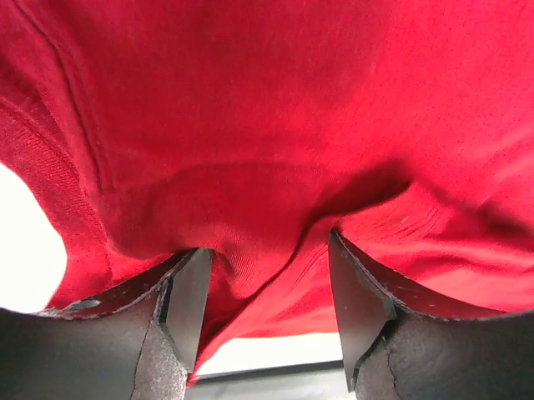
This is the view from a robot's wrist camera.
[INFO] the cloth at (242, 129) lateral displacement from the jaws: 0.3 in to the left
[INFO] the cloth at (242, 129) forward offset from the fingertips along the tool axis: 0.4 in
